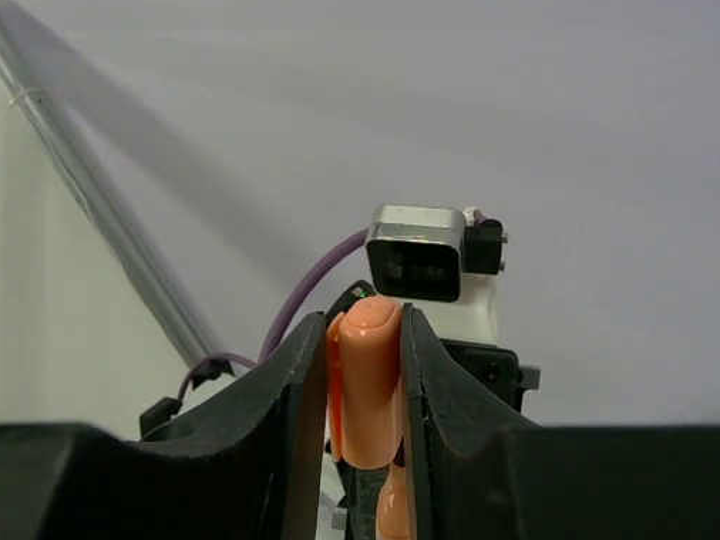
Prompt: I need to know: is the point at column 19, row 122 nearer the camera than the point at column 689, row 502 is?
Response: No

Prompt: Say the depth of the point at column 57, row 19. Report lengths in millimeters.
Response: 682

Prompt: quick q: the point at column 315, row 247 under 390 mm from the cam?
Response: No

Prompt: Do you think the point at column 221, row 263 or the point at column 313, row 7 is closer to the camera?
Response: point at column 313, row 7

